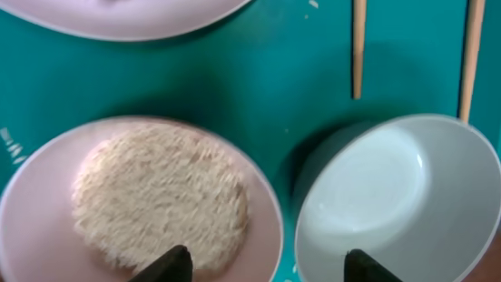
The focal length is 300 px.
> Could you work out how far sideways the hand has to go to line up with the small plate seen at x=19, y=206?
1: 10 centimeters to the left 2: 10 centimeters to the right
1: 10 centimeters to the left
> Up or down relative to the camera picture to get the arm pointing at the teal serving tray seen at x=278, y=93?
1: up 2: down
1: up
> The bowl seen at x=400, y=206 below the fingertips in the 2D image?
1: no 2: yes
1: no
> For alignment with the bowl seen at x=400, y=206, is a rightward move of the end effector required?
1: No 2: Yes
2: Yes
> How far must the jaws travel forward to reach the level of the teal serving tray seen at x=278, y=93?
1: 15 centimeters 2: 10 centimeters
2: 10 centimeters
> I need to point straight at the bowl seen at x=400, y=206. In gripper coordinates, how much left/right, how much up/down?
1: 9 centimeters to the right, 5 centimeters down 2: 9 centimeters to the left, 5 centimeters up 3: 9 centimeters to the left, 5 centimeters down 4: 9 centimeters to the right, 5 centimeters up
1: 9 centimeters to the right, 5 centimeters down
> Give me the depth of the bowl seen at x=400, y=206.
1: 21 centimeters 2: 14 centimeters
1: 21 centimeters
